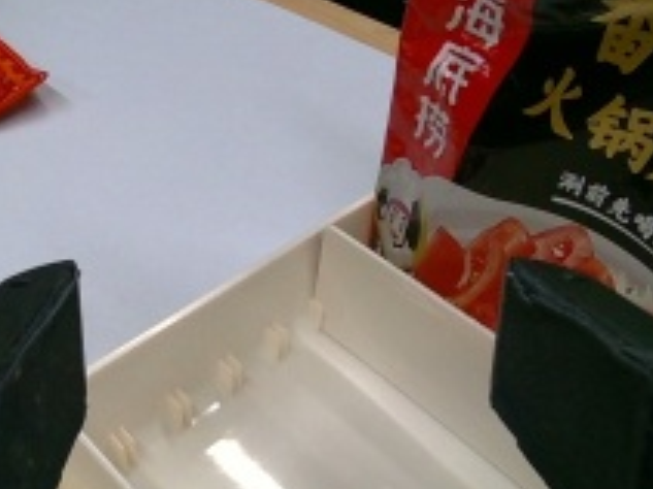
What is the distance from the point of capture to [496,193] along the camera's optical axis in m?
0.22

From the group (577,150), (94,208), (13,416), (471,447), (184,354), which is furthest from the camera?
(94,208)

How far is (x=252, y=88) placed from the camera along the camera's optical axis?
438 mm

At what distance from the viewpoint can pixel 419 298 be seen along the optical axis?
0.791 feet

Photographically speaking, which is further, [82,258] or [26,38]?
[26,38]

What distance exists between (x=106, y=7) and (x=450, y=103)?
1.224 feet

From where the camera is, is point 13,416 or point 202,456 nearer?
point 13,416

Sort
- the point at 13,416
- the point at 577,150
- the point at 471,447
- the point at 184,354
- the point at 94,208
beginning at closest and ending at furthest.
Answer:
the point at 13,416 → the point at 577,150 → the point at 184,354 → the point at 471,447 → the point at 94,208

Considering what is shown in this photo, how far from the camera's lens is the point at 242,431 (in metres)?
0.25

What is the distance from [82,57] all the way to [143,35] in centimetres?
5.3

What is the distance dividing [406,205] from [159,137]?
0.19 metres

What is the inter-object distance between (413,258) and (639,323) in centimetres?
17.4

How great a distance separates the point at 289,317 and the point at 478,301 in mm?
76

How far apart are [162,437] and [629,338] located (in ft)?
0.64

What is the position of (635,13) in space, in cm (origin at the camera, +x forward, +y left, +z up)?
(18.1, -7.6, 5.8)

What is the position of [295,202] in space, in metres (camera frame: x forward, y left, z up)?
(0.358, 0.018, 0.022)

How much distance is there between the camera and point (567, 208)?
0.21 metres

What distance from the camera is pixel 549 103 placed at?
0.20 metres

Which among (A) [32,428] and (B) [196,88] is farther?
(B) [196,88]

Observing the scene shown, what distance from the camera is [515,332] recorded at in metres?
0.10

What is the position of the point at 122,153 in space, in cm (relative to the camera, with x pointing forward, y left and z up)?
(37.1, 11.6, 5.2)

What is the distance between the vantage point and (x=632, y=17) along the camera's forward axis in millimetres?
181

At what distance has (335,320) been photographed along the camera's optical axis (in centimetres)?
27.6
